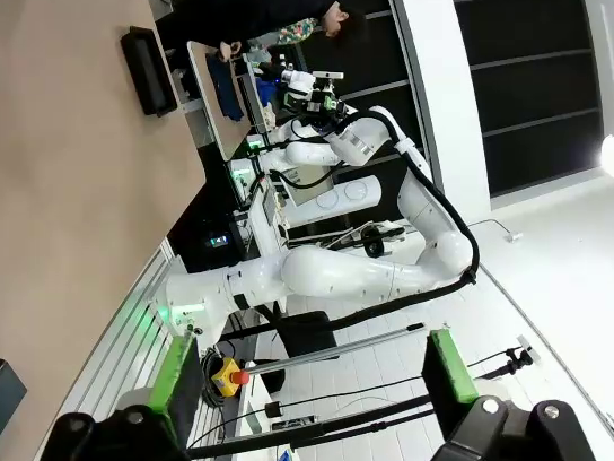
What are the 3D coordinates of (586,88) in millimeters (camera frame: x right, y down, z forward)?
(3989, -2024, 4629)

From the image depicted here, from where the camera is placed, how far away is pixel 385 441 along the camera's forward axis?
2.647 metres

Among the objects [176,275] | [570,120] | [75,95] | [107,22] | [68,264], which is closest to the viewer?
[68,264]

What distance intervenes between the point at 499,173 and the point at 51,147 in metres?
5.494

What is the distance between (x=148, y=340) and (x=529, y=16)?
18.419 feet

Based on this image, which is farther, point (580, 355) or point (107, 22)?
point (580, 355)

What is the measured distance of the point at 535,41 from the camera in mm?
4381

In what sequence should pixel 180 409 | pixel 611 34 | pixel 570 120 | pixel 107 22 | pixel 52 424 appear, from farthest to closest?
1. pixel 570 120
2. pixel 611 34
3. pixel 107 22
4. pixel 52 424
5. pixel 180 409

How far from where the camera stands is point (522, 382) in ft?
8.542

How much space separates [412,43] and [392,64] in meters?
0.401

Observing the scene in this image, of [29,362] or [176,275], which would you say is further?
[176,275]

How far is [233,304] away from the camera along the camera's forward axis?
3.041 feet

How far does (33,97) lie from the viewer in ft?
1.236

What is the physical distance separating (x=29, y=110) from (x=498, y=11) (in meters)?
5.404

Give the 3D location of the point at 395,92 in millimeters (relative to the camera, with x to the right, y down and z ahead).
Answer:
(1074, -1683, 4702)

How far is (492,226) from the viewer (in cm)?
475.6

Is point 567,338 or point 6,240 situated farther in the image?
point 567,338

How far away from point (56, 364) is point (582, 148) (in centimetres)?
645.9

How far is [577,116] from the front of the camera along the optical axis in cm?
478.6

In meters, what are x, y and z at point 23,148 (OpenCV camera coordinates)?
(-0.298, -0.085, 0.350)

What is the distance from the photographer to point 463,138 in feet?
15.226

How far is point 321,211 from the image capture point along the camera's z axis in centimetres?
436.5

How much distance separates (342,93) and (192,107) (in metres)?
3.225
